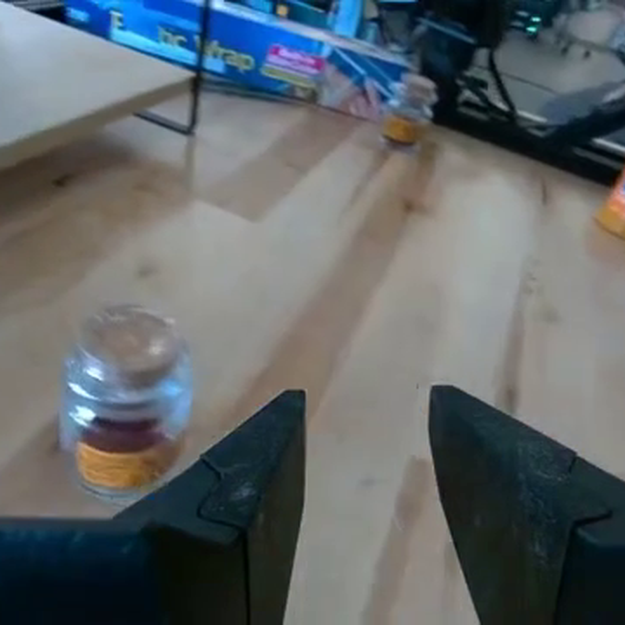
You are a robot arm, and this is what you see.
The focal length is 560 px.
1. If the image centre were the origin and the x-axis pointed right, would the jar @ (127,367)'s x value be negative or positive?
negative
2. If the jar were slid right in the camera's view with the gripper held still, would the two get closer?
yes
